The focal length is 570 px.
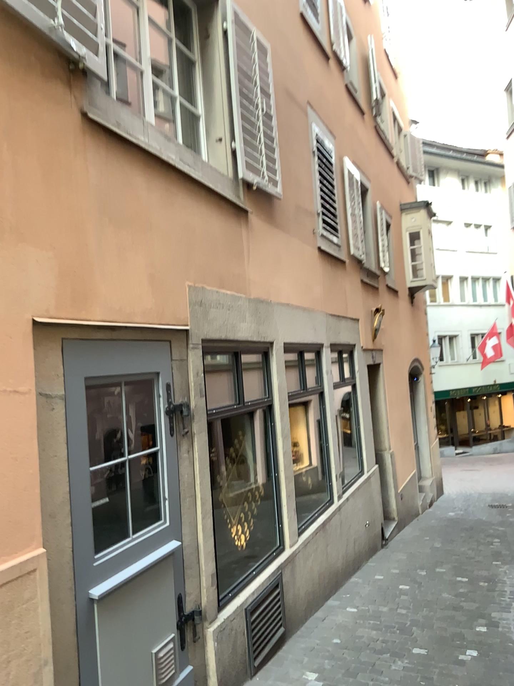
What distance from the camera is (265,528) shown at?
443 centimetres

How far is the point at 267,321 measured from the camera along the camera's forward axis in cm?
459

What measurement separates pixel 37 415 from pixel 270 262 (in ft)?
9.24

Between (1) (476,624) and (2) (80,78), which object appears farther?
(1) (476,624)

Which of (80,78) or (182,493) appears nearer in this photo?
(80,78)

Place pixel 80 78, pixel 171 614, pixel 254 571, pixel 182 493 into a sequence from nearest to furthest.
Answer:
pixel 80 78
pixel 171 614
pixel 182 493
pixel 254 571

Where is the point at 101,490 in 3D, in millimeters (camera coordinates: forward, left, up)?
(2697, 736, -703)

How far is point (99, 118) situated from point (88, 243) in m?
0.64

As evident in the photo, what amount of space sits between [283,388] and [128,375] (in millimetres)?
2131

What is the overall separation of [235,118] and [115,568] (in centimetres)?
322

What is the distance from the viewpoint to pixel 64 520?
92.0 inches

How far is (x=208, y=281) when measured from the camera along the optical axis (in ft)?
12.1

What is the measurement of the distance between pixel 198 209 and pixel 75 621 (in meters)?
2.41

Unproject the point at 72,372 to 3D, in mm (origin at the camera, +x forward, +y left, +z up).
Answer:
(2445, 793, -134)

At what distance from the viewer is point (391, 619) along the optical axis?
4.58 meters

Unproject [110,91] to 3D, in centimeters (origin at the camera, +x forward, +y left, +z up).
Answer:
(281, 73, 123)

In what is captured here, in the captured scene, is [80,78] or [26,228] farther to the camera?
[80,78]

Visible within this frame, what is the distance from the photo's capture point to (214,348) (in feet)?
12.5

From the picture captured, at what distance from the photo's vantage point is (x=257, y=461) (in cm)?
441

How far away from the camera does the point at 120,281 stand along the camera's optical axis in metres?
2.80

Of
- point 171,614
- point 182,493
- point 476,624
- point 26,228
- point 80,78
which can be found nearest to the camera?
point 26,228

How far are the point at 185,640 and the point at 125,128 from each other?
9.02 ft

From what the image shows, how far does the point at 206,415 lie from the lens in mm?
3758
